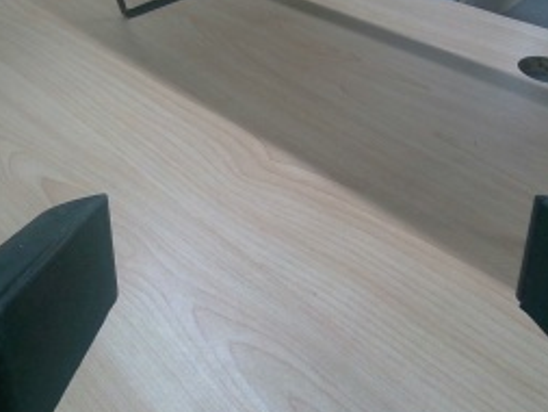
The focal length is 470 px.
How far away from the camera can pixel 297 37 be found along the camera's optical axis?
0.565 m

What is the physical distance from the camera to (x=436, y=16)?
60.7cm

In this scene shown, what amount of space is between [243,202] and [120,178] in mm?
107

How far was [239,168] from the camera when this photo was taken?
39.8cm

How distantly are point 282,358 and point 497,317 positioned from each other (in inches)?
5.30

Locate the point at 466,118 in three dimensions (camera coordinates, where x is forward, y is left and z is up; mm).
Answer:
(444, -183, 84)

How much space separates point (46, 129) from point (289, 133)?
22.8cm

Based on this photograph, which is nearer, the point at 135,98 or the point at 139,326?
the point at 139,326

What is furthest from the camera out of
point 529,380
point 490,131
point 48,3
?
point 48,3

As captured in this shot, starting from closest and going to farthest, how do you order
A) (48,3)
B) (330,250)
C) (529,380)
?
(529,380) < (330,250) < (48,3)

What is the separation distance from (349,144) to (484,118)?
0.138 meters

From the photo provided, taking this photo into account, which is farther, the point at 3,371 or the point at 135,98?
the point at 135,98

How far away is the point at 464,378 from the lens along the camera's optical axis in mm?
264

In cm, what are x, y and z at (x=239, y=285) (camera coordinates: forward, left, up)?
(31.3, 2.3, -5.2)

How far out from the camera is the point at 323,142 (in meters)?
0.420

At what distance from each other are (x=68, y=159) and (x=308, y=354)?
0.887ft

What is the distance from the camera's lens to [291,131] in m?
0.434

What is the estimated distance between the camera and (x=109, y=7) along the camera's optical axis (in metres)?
0.640

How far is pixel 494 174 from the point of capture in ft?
1.268

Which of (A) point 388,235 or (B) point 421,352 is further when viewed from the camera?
(A) point 388,235

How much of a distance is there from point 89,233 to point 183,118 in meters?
0.381

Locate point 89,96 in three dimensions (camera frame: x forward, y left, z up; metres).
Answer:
(0.481, 0.190, 0.113)

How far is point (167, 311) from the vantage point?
0.977ft
